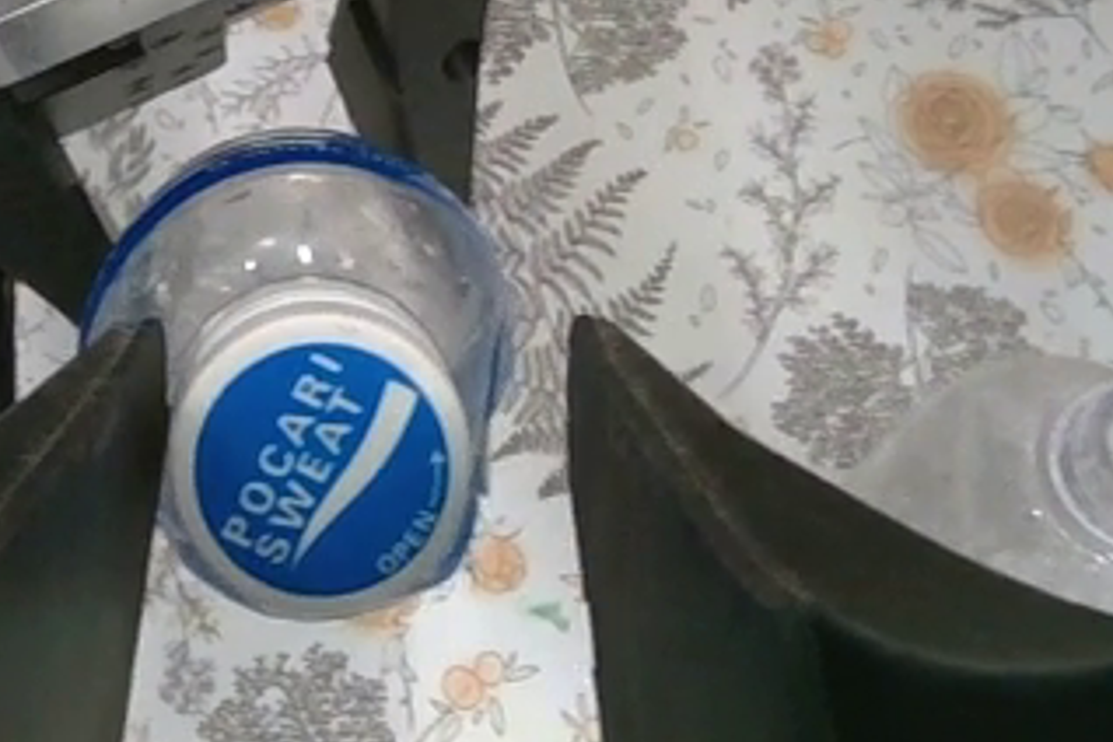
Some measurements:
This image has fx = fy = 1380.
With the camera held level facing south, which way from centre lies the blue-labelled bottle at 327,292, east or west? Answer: east
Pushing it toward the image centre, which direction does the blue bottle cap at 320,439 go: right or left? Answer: right
